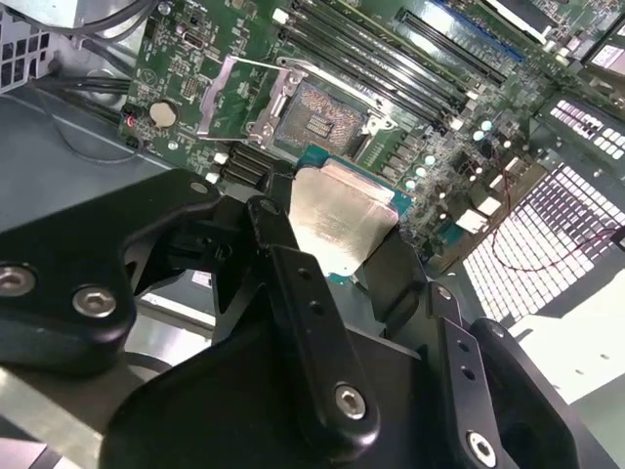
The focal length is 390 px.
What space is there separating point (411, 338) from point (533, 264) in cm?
20.8

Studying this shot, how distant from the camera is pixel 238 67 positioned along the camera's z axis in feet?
0.94

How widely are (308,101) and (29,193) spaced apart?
196 millimetres

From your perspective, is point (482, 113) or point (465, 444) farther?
point (482, 113)

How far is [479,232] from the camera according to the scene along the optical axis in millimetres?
333

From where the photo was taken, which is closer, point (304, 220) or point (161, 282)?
point (161, 282)

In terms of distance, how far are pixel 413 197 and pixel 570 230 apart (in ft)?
0.41

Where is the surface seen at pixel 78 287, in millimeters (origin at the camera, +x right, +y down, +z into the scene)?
(-36, 9, 60)

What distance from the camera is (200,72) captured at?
28.9cm

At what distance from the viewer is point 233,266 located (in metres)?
0.10

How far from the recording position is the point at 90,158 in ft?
0.94

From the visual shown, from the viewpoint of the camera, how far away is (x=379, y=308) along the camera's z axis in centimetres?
13.4

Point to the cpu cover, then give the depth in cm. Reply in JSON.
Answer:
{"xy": [243, 99], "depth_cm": 30.0}

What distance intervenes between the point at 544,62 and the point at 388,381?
23.5cm

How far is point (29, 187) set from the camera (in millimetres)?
240

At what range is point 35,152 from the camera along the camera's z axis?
26.6cm

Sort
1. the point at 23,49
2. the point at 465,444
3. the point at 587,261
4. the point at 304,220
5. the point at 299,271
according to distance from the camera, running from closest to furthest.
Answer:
the point at 465,444, the point at 299,271, the point at 304,220, the point at 587,261, the point at 23,49

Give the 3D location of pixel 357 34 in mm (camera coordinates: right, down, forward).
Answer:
(33, -139, 270)
